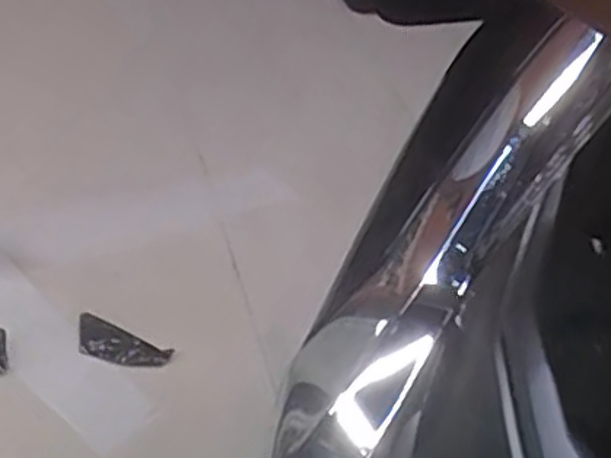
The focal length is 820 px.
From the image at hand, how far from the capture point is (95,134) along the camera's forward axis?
84.70 inches

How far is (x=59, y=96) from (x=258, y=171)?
0.654 metres

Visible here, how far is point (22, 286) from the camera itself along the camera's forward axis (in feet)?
5.216

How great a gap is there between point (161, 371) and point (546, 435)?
1.238m

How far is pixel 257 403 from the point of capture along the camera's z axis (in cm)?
144.5

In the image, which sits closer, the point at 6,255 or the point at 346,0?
the point at 6,255

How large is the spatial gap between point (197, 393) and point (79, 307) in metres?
0.308

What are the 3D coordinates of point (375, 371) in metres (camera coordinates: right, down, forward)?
(0.039, 0.080, 0.462)

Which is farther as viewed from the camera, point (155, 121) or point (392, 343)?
point (155, 121)

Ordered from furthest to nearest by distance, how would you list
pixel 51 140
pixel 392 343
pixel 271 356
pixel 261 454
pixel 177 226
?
pixel 51 140
pixel 177 226
pixel 271 356
pixel 261 454
pixel 392 343

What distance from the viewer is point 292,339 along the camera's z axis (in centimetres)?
156.0

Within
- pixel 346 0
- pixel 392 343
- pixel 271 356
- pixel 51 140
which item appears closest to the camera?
pixel 392 343

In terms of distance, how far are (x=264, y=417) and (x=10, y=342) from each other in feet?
1.598

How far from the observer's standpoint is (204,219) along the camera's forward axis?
1.840 m

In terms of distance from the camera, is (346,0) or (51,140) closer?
(51,140)

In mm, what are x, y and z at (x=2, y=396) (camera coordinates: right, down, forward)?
(-531, 292, 1418)

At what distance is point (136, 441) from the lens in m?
1.393

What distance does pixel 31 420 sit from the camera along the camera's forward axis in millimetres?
1394

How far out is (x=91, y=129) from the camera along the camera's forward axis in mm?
2165

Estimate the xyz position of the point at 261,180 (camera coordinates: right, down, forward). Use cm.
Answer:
(-10.5, -11.7, 196.9)

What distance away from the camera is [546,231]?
16.86 inches

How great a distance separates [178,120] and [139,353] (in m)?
0.806

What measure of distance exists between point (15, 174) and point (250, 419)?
37.58 inches
